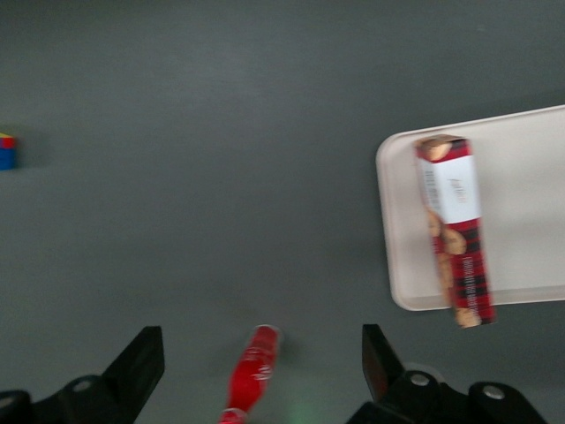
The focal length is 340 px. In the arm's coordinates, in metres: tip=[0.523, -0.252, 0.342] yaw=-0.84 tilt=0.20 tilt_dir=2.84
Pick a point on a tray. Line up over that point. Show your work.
Tray: at (518, 147)
Where the gripper would land: (316, 191)
Error right in the image ≈ 0.249 m
Error up in the image ≈ 0.062 m
Image right, in the arm's axes = (cos(yaw), sin(yaw)) = (cos(-0.84), sin(-0.84)) = (0.667, -0.745)
Image up, in the arm's axes = (-sin(yaw), cos(yaw)) = (0.745, 0.667)
Move = error right * image right + error up * image up = 0.249 * (0.667, -0.745) + 0.062 * (0.745, 0.667) = (0.212, -0.144) m
Target = tip + move = (0.523, -0.252) + (0.212, -0.144) = (0.735, -0.396) m
Length of the move = sqrt(0.212^2 + (-0.144)^2) = 0.256 m
Lined up before moving (within 0.02 m)? 0.256 >= 0.02, so no
